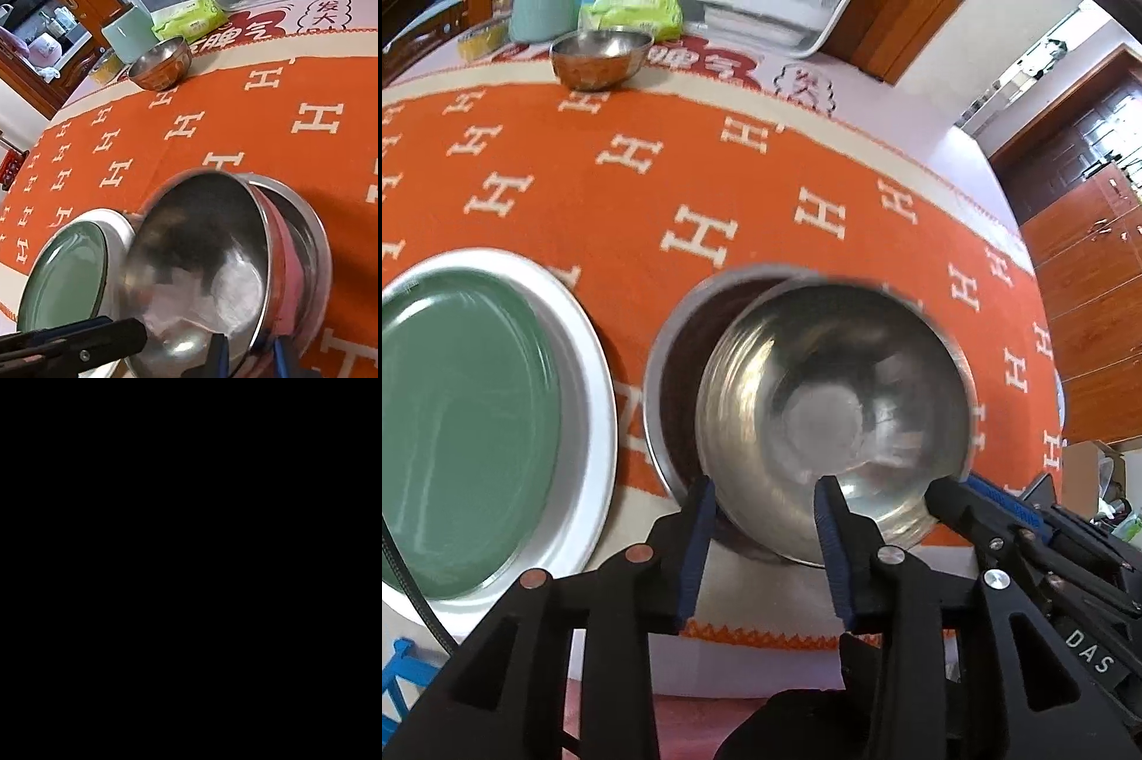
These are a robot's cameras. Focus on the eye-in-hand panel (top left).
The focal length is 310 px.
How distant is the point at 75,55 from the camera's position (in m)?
1.631

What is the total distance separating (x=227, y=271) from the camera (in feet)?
0.569

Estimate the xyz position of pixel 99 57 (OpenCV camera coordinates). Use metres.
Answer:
(-0.581, -0.848, 1.775)

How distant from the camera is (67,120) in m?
0.734

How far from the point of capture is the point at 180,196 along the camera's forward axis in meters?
0.190

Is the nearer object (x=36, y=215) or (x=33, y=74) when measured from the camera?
(x=36, y=215)

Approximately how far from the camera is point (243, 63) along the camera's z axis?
42.0 cm

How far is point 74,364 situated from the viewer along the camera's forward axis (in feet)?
0.357

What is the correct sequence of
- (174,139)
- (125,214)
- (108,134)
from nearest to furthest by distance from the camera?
(125,214), (174,139), (108,134)

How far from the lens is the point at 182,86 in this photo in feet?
1.547

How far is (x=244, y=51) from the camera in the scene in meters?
0.443

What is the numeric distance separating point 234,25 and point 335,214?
480 millimetres

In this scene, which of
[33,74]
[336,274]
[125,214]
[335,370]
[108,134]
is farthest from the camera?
[33,74]

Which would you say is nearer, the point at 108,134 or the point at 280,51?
the point at 280,51

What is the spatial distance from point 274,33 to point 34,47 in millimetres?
1555

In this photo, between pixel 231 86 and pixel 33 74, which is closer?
pixel 231 86

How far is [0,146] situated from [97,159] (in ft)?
5.132

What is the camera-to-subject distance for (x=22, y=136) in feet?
5.823

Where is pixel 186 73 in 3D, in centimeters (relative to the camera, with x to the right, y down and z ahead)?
(-1.1, -19.5, 49.4)

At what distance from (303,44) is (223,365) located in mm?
417

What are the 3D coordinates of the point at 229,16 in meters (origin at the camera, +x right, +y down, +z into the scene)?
(0.064, -0.381, 0.592)

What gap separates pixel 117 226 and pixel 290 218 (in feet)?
0.659

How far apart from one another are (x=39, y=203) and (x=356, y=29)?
59.6 centimetres
